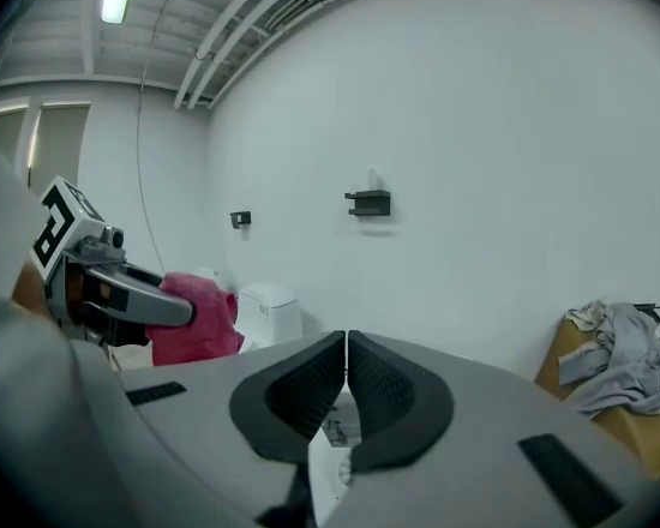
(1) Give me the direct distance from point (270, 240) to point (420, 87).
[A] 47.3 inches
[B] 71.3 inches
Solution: [A] 47.3 inches
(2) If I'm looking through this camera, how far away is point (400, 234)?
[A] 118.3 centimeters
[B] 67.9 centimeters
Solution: [B] 67.9 centimeters
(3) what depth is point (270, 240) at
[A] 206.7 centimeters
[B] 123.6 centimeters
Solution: [B] 123.6 centimeters
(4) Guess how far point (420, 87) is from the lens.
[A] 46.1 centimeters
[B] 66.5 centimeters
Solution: [A] 46.1 centimeters
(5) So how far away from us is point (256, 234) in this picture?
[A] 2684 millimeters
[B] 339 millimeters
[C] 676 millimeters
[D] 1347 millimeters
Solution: [D] 1347 millimeters
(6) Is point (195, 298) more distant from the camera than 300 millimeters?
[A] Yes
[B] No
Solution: [B] No
